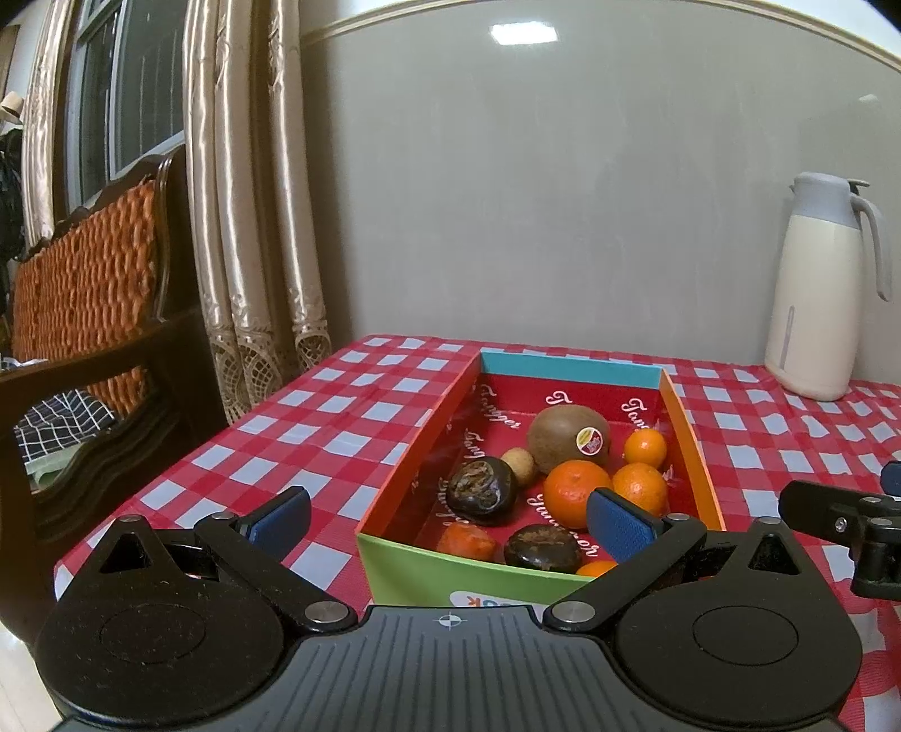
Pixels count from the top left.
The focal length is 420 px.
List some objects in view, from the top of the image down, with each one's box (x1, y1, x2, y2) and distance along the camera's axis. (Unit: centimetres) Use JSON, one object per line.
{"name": "beige curtain", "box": [184, 0, 331, 421], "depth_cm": 56.3}
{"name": "colorful cardboard box", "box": [357, 350, 724, 612], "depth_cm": 38.7}
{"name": "brown round fruit", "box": [527, 404, 610, 474], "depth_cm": 26.8}
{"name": "orange fruit", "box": [623, 428, 667, 470], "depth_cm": 27.8}
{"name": "small tan fruit", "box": [501, 447, 536, 488], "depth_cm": 27.4}
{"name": "dark wrinkled fruit", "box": [445, 457, 517, 525], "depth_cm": 24.7}
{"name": "orange fruit", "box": [543, 459, 612, 530], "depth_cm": 23.2}
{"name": "orange fruit", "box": [612, 463, 667, 517], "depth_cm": 23.0}
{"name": "dark wrinkled fruit", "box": [504, 524, 582, 573], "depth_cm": 19.7}

